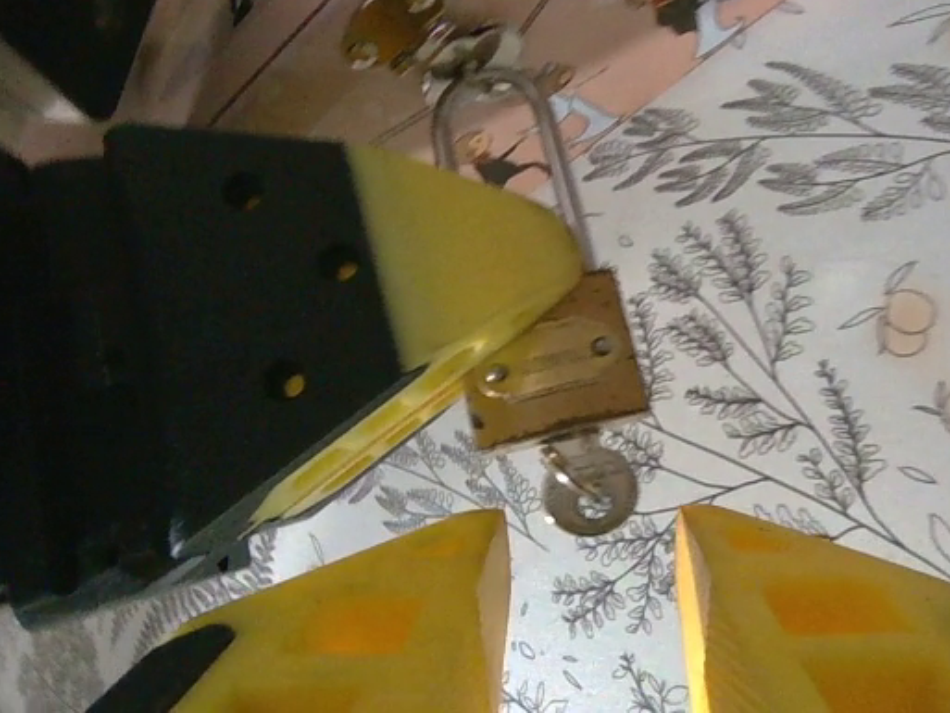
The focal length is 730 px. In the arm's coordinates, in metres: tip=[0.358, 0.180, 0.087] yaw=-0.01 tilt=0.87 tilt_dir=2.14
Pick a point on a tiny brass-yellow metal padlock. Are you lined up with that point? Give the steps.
Tiny brass-yellow metal padlock: at (567, 380)
Spot straight below the gripper: (778, 506)
Error right in the image: about -0.013 m
Error up in the image: about 0.024 m
Image right, in the arm's axes = (cos(yaw), sin(yaw)) = (cos(-0.01), sin(-0.01)) = (1.000, -0.010)
Image up, in the arm's axes = (-sin(yaw), cos(yaw)) = (0.010, 1.000)
Move = error right * image right + error up * image up = -0.013 * (1.000, -0.010) + 0.024 * (0.010, 1.000) = (-0.013, 0.024) m
Goal = tip + move = (0.358, 0.180) + (-0.013, 0.024) = (0.345, 0.204) m
Length of the move = sqrt((-0.013)^2 + 0.024^2) = 0.027 m
Lined up (within 0.02 m)? 0.027 >= 0.02, so no
